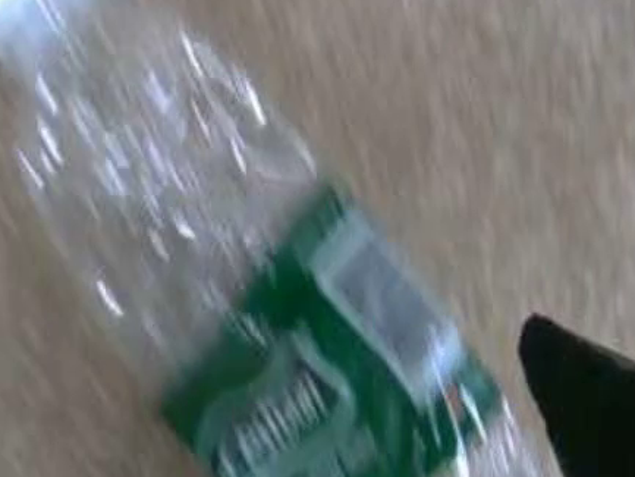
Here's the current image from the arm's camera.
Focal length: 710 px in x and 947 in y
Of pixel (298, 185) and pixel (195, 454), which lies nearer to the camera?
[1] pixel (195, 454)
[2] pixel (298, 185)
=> [1] pixel (195, 454)
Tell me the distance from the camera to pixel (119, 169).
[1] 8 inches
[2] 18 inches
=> [1] 8 inches
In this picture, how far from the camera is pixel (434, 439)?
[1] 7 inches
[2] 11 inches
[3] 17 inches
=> [1] 7 inches
